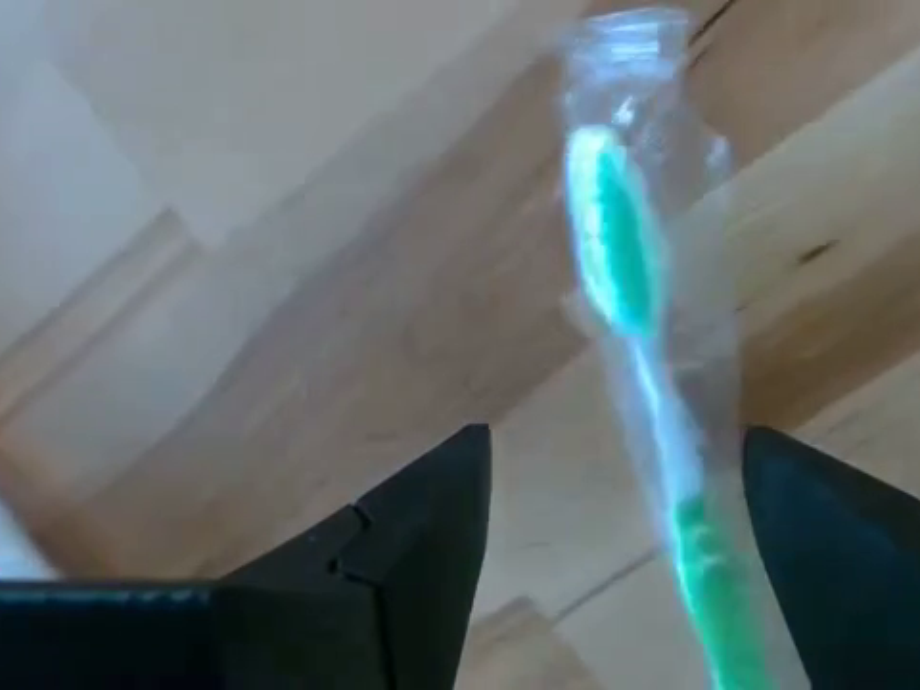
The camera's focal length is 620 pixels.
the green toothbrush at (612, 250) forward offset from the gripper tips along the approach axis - 0.6 cm
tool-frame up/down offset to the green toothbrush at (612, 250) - 3.6 cm up
